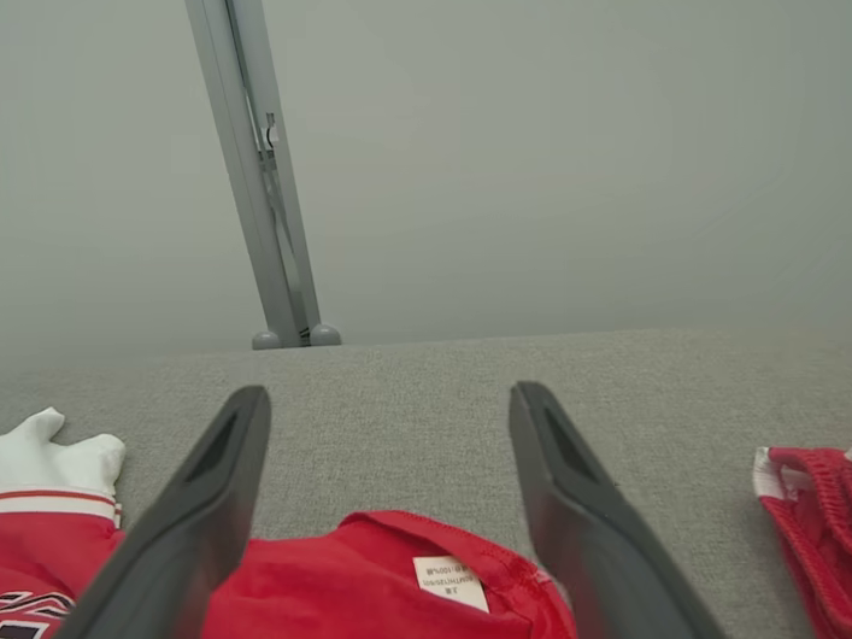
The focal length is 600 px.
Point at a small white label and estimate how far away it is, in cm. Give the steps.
Pixel: (445, 569)
Edges: (415, 566), (482, 589)
Size in the image = √((482 - 415)² + (589 - 566)²) = 71 px
Real size ≈ 2.8 cm
Depth = focal length · real size / size in the image = 600 · 2.8 / 71 = 23.7 cm
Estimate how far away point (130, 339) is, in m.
0.813
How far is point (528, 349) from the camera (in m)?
0.433
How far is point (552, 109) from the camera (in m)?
0.605
